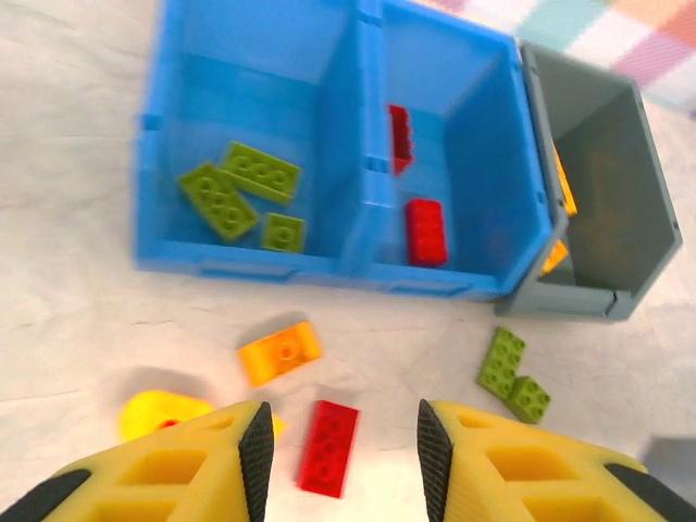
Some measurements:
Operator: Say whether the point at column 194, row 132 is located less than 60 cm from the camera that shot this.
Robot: yes
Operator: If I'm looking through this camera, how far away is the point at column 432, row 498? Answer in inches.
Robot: Roughly 3.3 in.
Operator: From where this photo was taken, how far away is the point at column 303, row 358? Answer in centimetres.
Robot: Approximately 33.3 cm.
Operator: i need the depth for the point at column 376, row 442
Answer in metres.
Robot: About 0.351 m from the camera.
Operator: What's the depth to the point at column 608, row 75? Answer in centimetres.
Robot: That's 43.5 cm.
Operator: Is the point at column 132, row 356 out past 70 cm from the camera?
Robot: no
